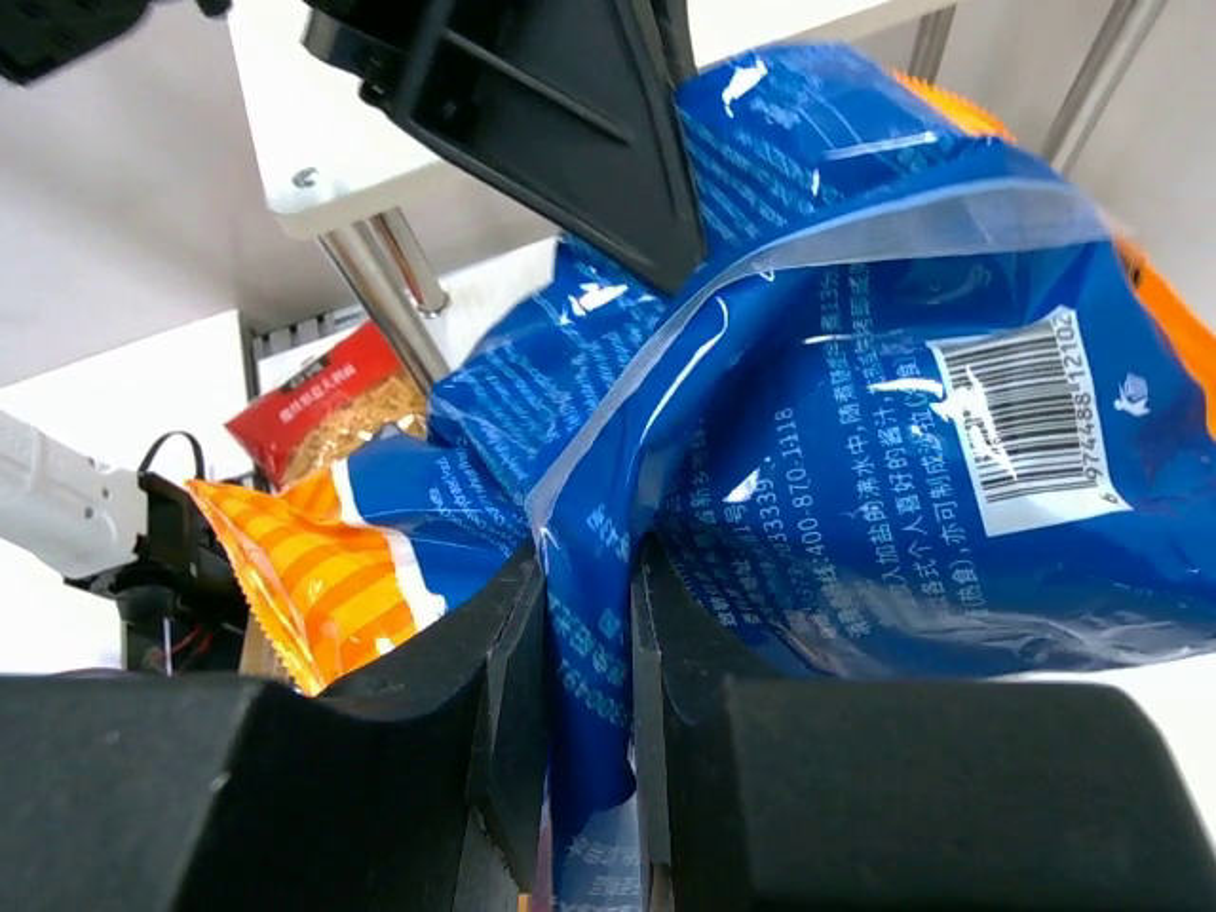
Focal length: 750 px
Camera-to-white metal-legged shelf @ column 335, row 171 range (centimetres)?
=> 32.6
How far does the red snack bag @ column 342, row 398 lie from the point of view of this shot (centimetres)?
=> 64.5
